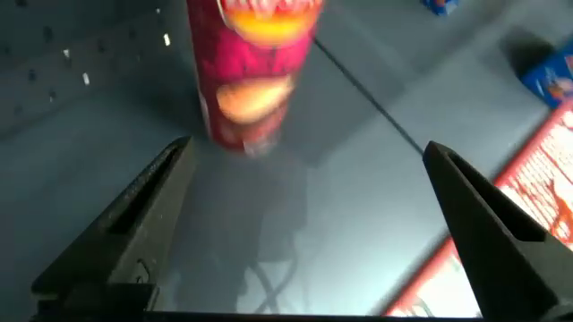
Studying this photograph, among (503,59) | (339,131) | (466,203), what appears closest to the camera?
(466,203)

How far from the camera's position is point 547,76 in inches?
12.68

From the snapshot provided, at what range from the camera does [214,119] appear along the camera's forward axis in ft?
0.66

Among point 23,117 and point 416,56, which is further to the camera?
point 416,56

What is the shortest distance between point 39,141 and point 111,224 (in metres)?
0.20

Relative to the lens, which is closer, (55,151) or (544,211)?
(55,151)

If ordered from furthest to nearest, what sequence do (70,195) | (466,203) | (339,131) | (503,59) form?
1. (503,59)
2. (339,131)
3. (70,195)
4. (466,203)

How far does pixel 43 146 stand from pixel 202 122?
0.12m

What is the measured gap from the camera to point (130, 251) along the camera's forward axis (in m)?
0.07

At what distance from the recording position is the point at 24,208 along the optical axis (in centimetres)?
20.2

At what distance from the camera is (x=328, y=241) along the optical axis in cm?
23.8

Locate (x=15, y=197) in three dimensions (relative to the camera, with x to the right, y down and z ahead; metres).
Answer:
(-0.190, 0.023, 0.203)

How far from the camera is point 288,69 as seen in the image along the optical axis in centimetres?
15.4

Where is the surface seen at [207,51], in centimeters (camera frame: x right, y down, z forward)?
(-3.8, -5.4, 13.9)

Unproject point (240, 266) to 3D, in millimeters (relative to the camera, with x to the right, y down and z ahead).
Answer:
(-34, 76, 217)

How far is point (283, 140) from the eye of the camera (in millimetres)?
259

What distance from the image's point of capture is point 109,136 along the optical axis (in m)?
0.23

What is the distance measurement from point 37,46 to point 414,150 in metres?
0.31

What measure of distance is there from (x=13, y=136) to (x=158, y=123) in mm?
102

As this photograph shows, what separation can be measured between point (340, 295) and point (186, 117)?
0.629 ft

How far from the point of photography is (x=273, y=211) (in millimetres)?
236

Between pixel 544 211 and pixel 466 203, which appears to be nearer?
pixel 466 203
